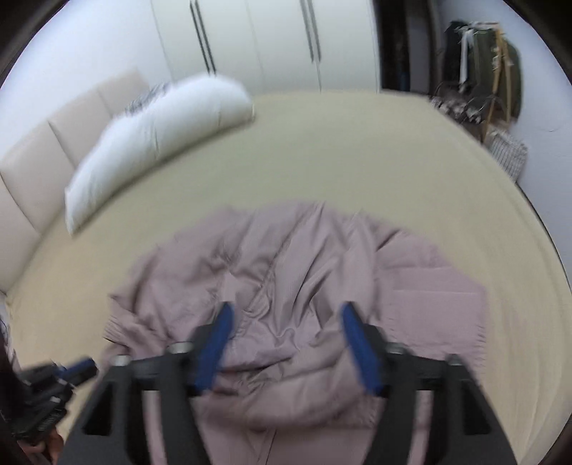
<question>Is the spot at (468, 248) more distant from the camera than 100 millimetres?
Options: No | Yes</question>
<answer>Yes</answer>
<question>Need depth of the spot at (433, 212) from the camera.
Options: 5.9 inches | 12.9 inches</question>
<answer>12.9 inches</answer>
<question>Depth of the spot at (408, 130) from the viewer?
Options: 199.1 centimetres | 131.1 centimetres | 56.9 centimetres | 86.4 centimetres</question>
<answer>56.9 centimetres</answer>
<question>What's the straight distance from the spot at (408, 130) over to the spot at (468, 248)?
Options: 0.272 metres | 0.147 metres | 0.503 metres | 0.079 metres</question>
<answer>0.503 metres</answer>
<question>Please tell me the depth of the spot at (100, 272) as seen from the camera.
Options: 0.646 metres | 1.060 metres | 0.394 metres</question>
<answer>0.394 metres</answer>
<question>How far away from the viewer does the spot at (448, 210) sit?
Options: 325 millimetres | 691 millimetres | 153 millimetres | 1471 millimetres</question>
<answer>325 millimetres</answer>
